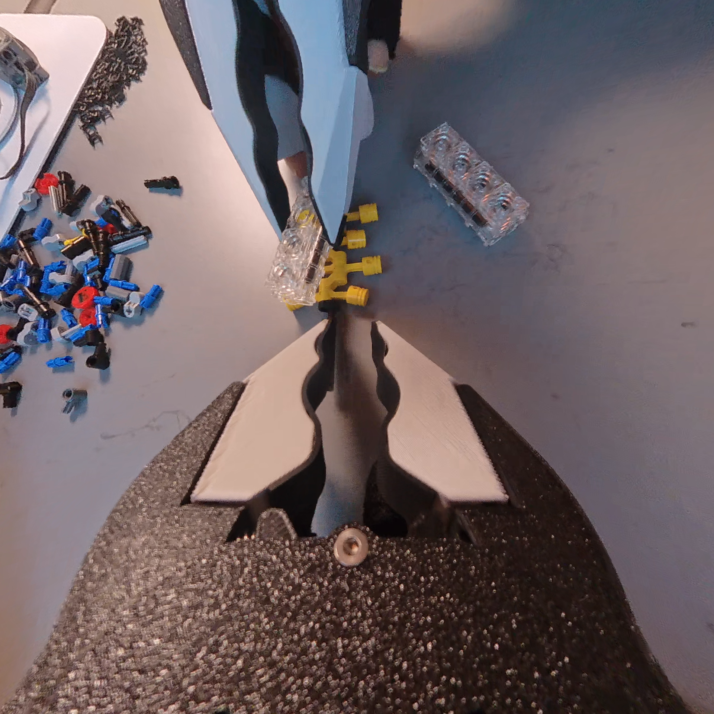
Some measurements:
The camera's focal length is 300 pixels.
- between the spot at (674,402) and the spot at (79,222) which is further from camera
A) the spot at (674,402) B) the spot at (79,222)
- B)
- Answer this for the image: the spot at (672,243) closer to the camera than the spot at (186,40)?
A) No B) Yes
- A)
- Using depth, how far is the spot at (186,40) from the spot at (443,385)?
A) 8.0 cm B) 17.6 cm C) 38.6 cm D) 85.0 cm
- B)
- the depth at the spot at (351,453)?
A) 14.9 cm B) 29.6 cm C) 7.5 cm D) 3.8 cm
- A)
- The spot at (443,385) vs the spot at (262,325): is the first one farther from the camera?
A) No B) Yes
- A)
